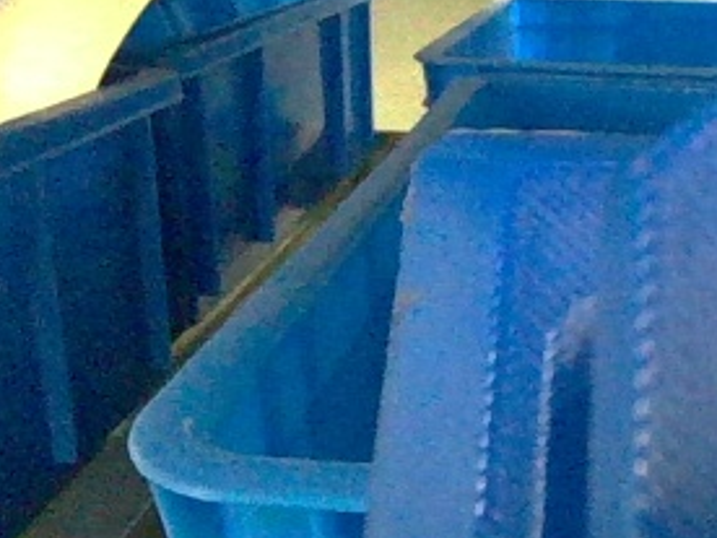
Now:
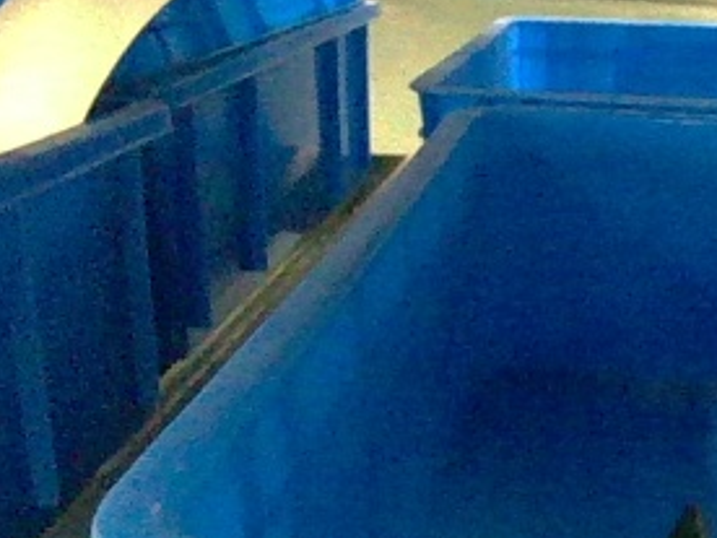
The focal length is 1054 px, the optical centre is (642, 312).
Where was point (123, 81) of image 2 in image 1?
[133, 51]
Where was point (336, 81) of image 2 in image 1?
[340, 57]
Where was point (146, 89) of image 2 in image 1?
[155, 59]
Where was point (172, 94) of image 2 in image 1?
[181, 65]
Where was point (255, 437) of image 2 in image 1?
[276, 369]
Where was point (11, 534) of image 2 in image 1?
[31, 489]
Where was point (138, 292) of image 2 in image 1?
[150, 257]
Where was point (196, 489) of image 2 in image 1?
[222, 411]
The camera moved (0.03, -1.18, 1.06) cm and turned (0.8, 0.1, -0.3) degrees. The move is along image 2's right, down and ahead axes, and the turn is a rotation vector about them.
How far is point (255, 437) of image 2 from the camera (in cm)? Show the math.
In image 1: (276, 369)
Lens distortion: small
Corrected for the turn = (276, 369) rotated by (-0.8, -0.1, 0.3) degrees = (273, 382)
Parallax in y = 382 − 437 = -55 px
Pixels from centre = 382 − 312 = 70 px
Depth = (focal length × move down − pixels from centre × move ahead) / parallax = (1054 × (-1.18) − 70 × 1.06) / (-55) = (-1243.72 − 74.2) / (-55) = -1317.92 / (-55) = 24.0 cm
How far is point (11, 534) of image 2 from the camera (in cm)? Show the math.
In image 1: (31, 489)
Lens distortion: small
Corrected for the turn = (31, 489) rotated by (-0.8, -0.1, 0.3) degrees = (26, 501)
Parallax in y = 501 − 534 = -33 px
Pixels from centre = 501 − 312 = 189 px
Depth = (focal length × move down − pixels from centre × move ahead) / parallax = (1054 × (-1.18) − 189 × 1.06) / (-33) = (-1243.72 − 200.34) / (-33) = -1444.06 / (-33) = 43.8 cm
